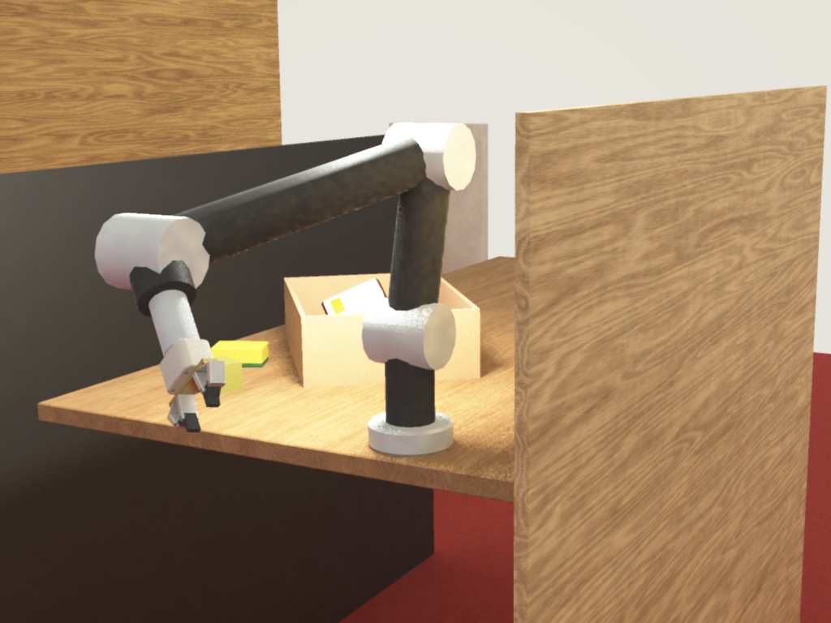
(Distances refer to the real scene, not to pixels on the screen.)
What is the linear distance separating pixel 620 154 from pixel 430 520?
2.150m

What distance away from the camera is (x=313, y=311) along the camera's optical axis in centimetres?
242.5

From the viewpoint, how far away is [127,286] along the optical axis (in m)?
1.462

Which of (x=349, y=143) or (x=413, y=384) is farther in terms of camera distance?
(x=349, y=143)

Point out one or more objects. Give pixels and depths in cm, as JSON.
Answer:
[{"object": "sponge", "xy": [243, 352], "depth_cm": 218.9}]

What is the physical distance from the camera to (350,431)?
1.801 m

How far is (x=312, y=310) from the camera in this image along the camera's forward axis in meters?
2.424

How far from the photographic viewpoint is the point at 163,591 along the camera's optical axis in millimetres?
2638

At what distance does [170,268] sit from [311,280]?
1.001 meters

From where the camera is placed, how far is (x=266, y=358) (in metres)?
2.228

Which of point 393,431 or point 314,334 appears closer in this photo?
point 393,431

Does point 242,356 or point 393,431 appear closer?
point 393,431

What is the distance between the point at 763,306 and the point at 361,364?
970 mm

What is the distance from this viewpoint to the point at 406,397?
168.5 centimetres

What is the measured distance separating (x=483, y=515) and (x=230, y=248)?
270.5cm

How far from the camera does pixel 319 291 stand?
2.419 metres

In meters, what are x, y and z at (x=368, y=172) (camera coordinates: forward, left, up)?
(1.605, 0.061, 0.181)

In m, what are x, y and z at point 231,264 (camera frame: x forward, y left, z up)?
(2.750, 0.410, 0.104)
